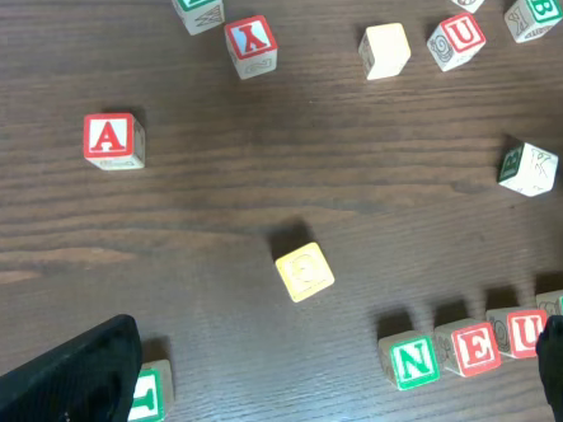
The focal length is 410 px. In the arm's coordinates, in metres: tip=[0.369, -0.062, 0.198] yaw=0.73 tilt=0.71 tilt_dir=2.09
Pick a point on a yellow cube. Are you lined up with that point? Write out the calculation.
Yellow cube: pixel (305, 273)
Going straight down, the gripper lands at: (281, 308)
Offset right in the picture: about 0.014 m
Offset up in the picture: about 0.023 m
Picture right, in the arm's axes = (cos(yaw), sin(yaw)) = (cos(0.73), sin(0.73)) = (0.745, 0.667)
Picture up, in the arm's axes = (-sin(yaw), cos(yaw)) = (-0.667, 0.745)
Move = offset right * picture right + offset up * picture up = 0.014 * (0.745, 0.667) + 0.023 * (-0.667, 0.745) = (-0.005, 0.026) m
Target = tip + move = (0.369, -0.062) + (-0.005, 0.026) = (0.364, -0.036) m
Distance to move = sqrt((-0.005)^2 + 0.026^2) = 0.026 m
Lined up (within 0.02 m)? 0.026 >= 0.02, so no
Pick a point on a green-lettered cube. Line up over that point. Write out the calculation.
Green-lettered cube: pixel (407, 347)
Going straight down, the gripper lands at: (281, 308)
Offset right in the picture: about 0.082 m
Offset up in the picture: about -0.024 m
Picture right, in the arm's axes = (cos(yaw), sin(yaw)) = (cos(0.73), sin(0.73)) = (0.745, 0.667)
Picture up, in the arm's axes = (-sin(yaw), cos(yaw)) = (-0.667, 0.745)
Move = offset right * picture right + offset up * picture up = 0.082 * (0.745, 0.667) + (-0.024) * (-0.667, 0.745) = (0.077, 0.037) m
Target = tip + move = (0.369, -0.062) + (0.077, 0.037) = (0.446, -0.025) m
Distance to move = sqrt(0.077^2 + 0.037^2) = 0.085 m
Lined up to begin with (within 0.02 m)? 0.085 >= 0.02, so no
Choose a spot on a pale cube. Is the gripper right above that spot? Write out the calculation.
Pale cube: pixel (529, 163)
Going straight down, the gripper lands at: (281, 308)
Offset right in the picture: about 0.181 m
Offset up in the picture: about 0.108 m
Picture right, in the arm's axes = (cos(yaw), sin(yaw)) = (cos(0.73), sin(0.73)) = (0.745, 0.667)
Picture up, in the arm's axes = (-sin(yaw), cos(yaw)) = (-0.667, 0.745)
Move = offset right * picture right + offset up * picture up = 0.181 * (0.745, 0.667) + 0.108 * (-0.667, 0.745) = (0.063, 0.201) m
Target = tip + move = (0.369, -0.062) + (0.063, 0.201) = (0.432, 0.139) m
Distance to move = sqrt(0.063^2 + 0.201^2) = 0.211 m
Lined up (within 0.02 m)? 0.211 >= 0.02, so no
